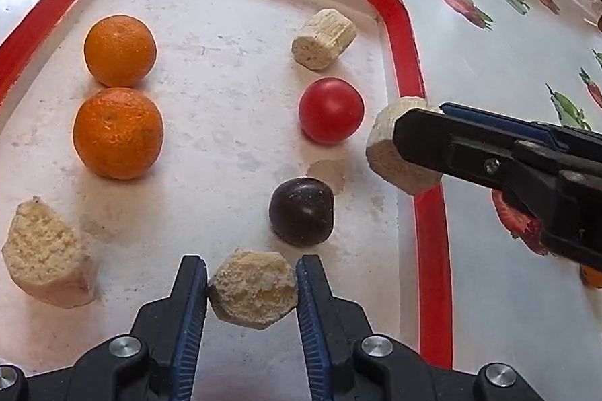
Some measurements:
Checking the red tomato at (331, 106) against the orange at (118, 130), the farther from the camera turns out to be the red tomato.
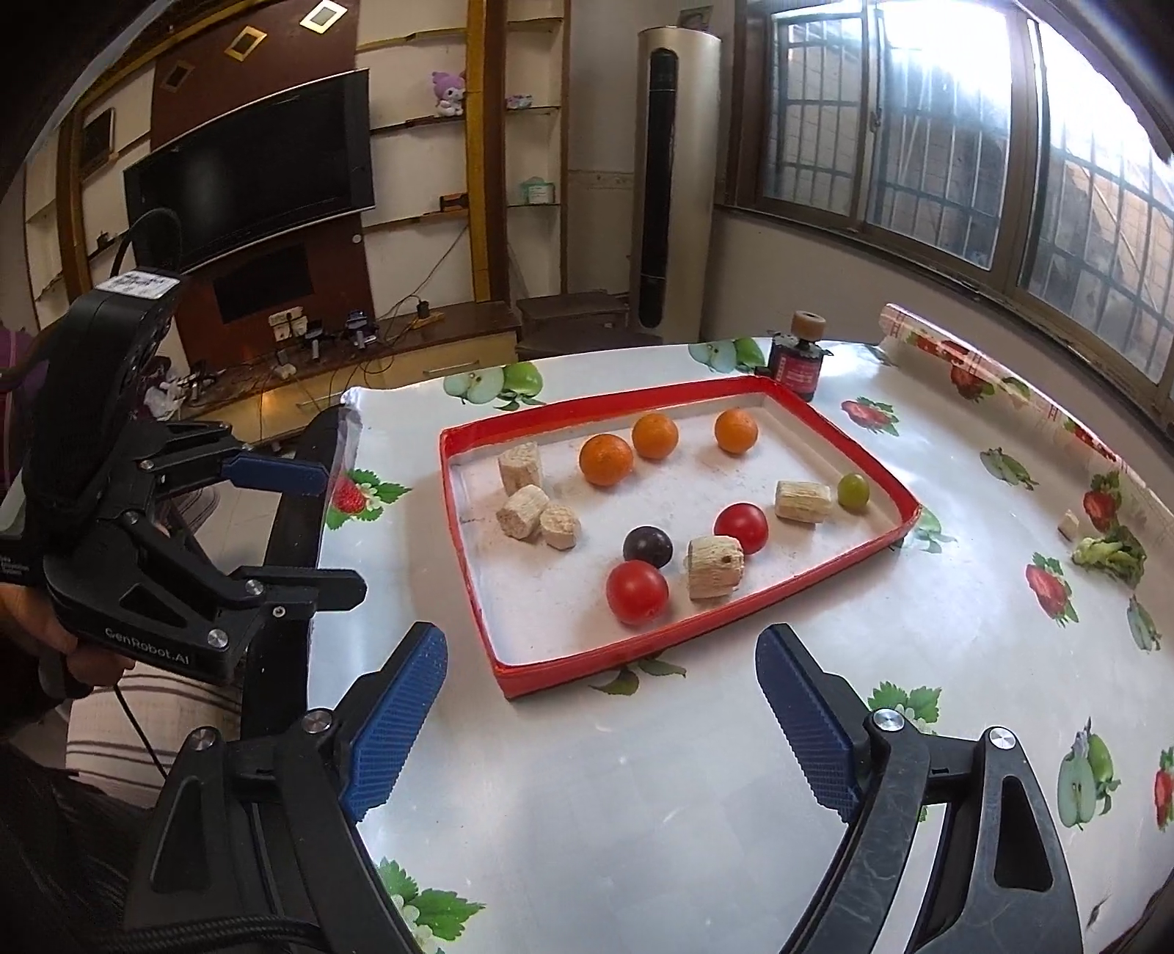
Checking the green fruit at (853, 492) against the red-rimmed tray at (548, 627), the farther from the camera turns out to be the green fruit.
